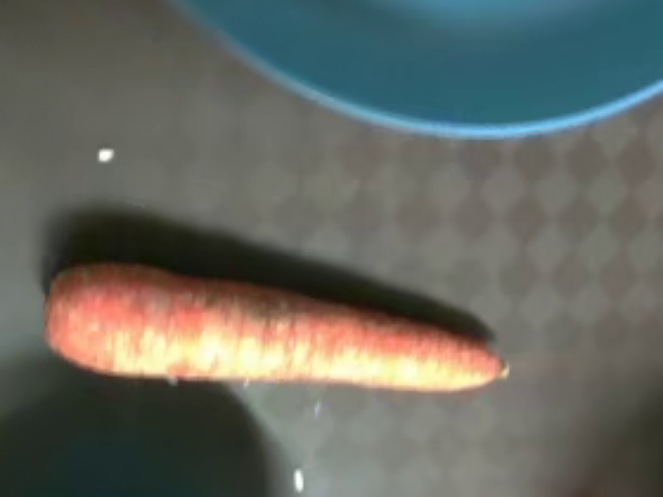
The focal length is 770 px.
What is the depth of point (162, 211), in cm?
20.4
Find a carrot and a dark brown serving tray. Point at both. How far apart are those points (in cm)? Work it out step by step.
Carrot: pixel (143, 323), depth ≈ 18.2 cm
Dark brown serving tray: pixel (13, 62), depth ≈ 18.7 cm
Difference in the image plane ≈ 7.1 cm
Depth difference = 18.7 − 18.2 = 0.5 cm
Total distance = √(difference in the image plane² + depth difference²) = √(7.1² + 0.5²) = 7.1 cm
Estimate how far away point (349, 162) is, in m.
0.212
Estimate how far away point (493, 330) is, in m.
0.235
